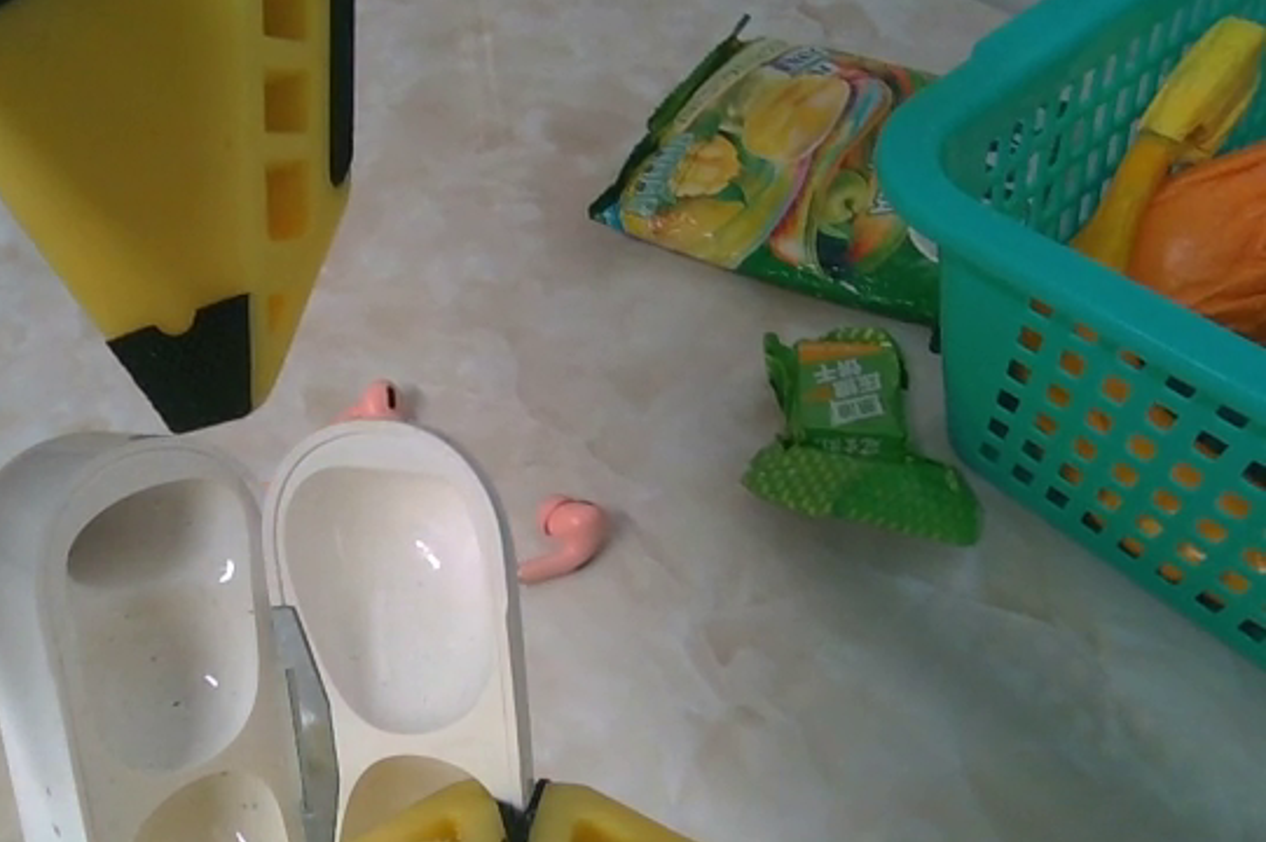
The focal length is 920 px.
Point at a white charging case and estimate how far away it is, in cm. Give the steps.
Position in the image: (232, 679)
Endpoints: (3, 732), (518, 622)
Size in pixels = √((518 − 3)² + (732 − 622)²) = 527 px
Physical size ≈ 4.5 cm
Distance from the camera = focal length × physical size / size in pixels = 920 × 4.5 / 527 = 7.9 cm
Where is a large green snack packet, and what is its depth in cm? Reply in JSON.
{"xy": [747, 178], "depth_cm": 33.6}
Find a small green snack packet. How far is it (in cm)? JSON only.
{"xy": [848, 464], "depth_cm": 26.2}
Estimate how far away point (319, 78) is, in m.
0.114
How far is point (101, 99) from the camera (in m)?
0.097
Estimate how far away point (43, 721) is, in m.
0.074
